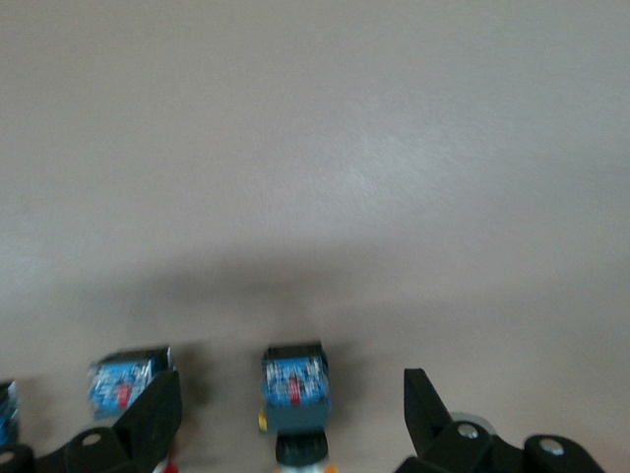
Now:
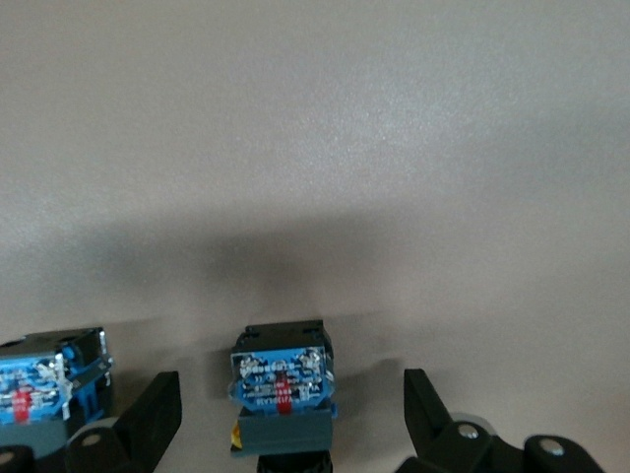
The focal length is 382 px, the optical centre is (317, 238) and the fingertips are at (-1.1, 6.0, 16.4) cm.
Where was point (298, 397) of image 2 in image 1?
[304, 395]
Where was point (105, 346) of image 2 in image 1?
[170, 358]
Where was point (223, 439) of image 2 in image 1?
[255, 423]
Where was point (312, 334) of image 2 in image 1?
[313, 348]
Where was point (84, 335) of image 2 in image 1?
[160, 349]
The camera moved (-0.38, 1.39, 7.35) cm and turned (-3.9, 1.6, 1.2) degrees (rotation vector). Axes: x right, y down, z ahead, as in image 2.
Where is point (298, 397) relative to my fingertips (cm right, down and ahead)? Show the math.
Same point in image 1: (304, 395)
Lens distortion: small
Without the rotation = (304, 395) rotated by (3.9, -1.6, -1.2) degrees = (297, 366)
Parallax in y = 366 - 397 = -31 px
Pixels from centre = 366 - 238 = 128 px
Depth = (focal length * move down - pixels from centre * move ahead) / parallax = (382 * 1.39 - 128 * 7.35) / (-31) = (530.98 - 940.8) / (-31) = -409.82 / (-31) = 13.2 cm
Right of the camera = (x - centre x) * depth / focal length = (298 - 317) * 13.2 / 382 = -0.7 cm
Down from the camera = (y - centre y) * depth / focal length = (397 - 238) * 13.2 / 382 = 5.5 cm
From the fingertips = (right, down, depth) - fingertips = (-0.7, 5.5, 13.2) - (-1.1, 6.0, 16.4) = (0.4, -0.5, -3.2) cm
Between the fingers? maybe
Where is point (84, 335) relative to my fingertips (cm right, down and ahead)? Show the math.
Same point in image 1: (160, 349)
Lens distortion: small
Without the rotation = (160, 349) rotated by (3.9, -1.6, -1.2) degrees = (152, 326)
Parallax in x = 152 - 84 = 68 px
Pixels from centre = 152 - 317 = -165 px
Depth = (focal length * move right - pixels from centre * move ahead) / parallax = (382 * (-0.38) - (-165) * 7.35) / 68 = (-145.16 - (-1212.75)) / 68 = 1067.59 / 68 = 15.7 cm
Right of the camera = (x - centre x) * depth / focal length = (84 - 317) * 15.7 / 382 = -9.6 cm
Down from the camera = (y - centre y) * depth / focal length = (335 - 238) * 15.7 / 382 = 4.0 cm
From the fingertips = (right, down, depth) - fingertips = (-9.6, 4.0, 15.7) - (-1.1, 6.0, 16.4) = (-8.5, -2.0, -0.7) cm
Between the fingers? no
